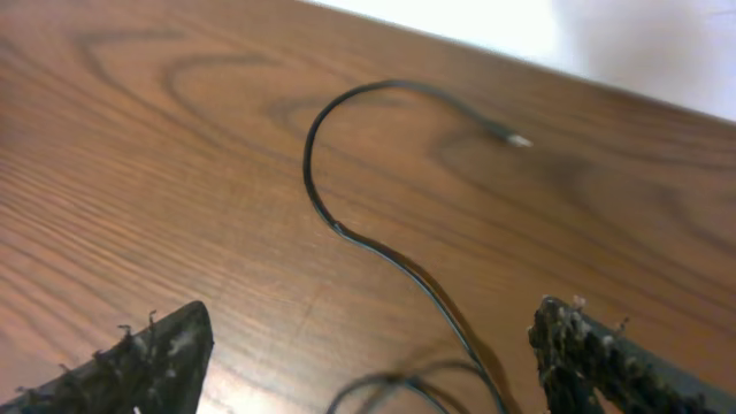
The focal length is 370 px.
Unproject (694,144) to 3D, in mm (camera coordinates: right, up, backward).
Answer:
(248, 46, -278)

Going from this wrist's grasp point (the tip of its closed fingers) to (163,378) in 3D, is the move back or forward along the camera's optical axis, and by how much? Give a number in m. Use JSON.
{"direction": "back", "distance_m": 0.019}

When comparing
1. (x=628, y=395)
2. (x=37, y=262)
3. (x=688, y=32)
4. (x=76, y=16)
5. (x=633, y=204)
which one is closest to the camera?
(x=628, y=395)

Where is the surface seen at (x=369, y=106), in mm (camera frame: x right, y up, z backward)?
(4, 81, -306)

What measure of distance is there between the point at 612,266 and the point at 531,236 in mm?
59

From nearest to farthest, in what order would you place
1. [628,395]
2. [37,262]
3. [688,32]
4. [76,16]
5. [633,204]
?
[628,395], [688,32], [633,204], [37,262], [76,16]

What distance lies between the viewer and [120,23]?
0.342 meters

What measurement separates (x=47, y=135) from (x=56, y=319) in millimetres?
160

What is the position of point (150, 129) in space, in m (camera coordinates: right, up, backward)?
(-0.184, 0.065, -0.319)

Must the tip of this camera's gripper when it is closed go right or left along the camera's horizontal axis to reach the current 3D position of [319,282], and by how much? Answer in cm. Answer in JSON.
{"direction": "left", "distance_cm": 3.4}

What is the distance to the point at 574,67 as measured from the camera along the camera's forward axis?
289mm

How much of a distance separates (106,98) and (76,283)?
0.161 m

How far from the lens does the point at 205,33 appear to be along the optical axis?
0.332 metres

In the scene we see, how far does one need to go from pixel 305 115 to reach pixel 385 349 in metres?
0.193

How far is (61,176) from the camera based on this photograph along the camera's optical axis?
317 mm

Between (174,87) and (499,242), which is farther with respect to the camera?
(174,87)

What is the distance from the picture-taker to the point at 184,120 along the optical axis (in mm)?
318

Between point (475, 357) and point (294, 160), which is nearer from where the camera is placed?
point (475, 357)

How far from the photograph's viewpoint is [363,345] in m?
0.270

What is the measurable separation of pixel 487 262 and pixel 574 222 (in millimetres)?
71

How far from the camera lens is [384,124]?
0.989ft

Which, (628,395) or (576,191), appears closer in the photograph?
(628,395)

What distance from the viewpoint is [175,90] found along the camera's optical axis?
1.063 ft

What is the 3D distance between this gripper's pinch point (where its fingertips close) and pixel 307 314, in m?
0.193

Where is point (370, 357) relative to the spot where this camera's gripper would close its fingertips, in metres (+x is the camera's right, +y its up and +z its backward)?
(0.005, -0.074, -0.173)

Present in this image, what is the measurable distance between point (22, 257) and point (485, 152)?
1.270ft

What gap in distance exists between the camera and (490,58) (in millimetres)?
305
